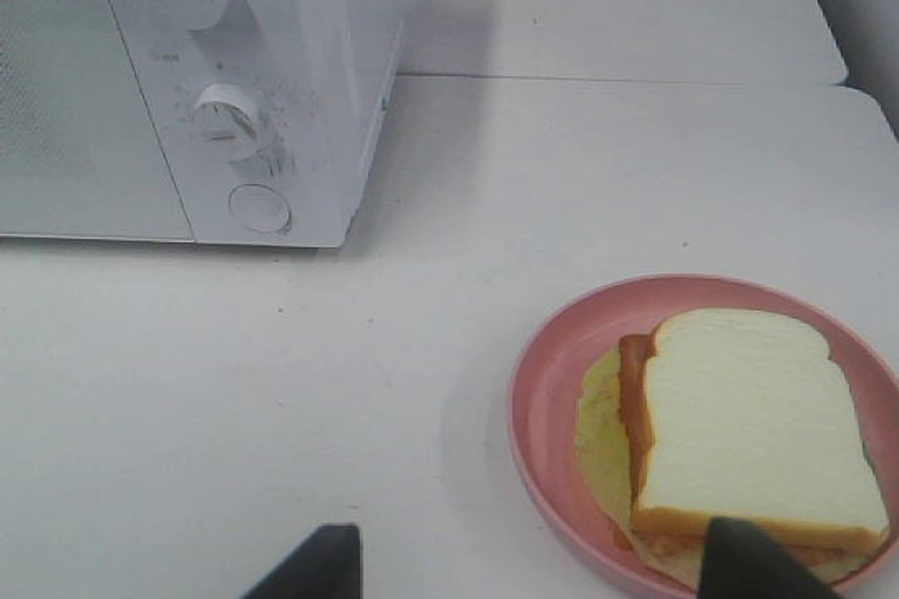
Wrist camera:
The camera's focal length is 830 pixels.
Prompt: Relative to my gripper, is the round pink plate located at (544, 435) on the left or the right? Answer in a sentence.
Response: I'm going with right.

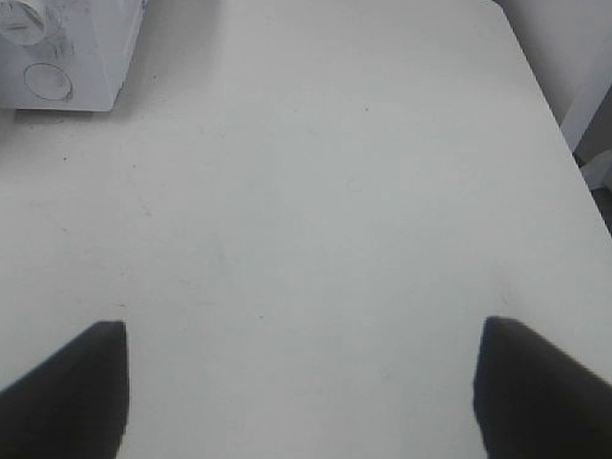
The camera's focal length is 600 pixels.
Prompt: Relative to my gripper, is the microwave located at (86, 12) on the left or the right? Answer in a sentence.
Response: I'm going with left.

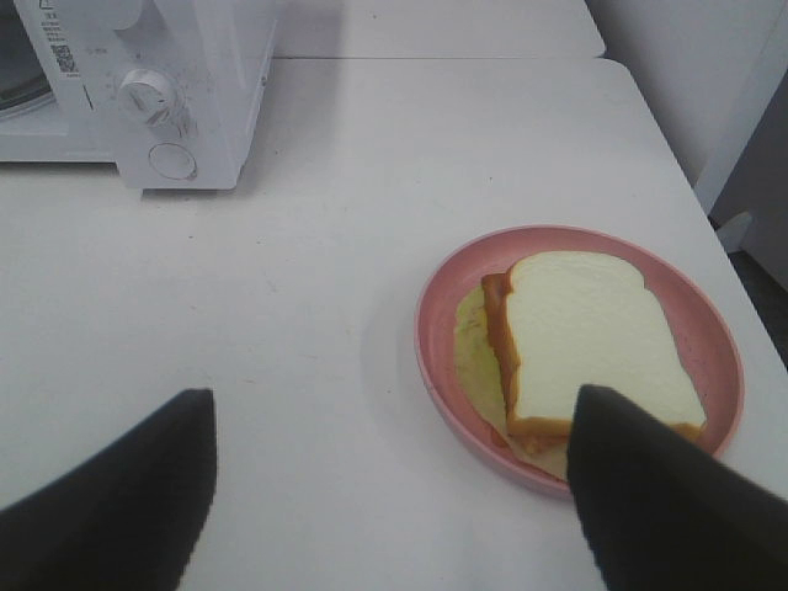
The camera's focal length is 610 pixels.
Prompt: Relative to my gripper, is the round pink plate located at (432, 309) on the left or the right? Answer in a sentence.
Response: I'm going with right.

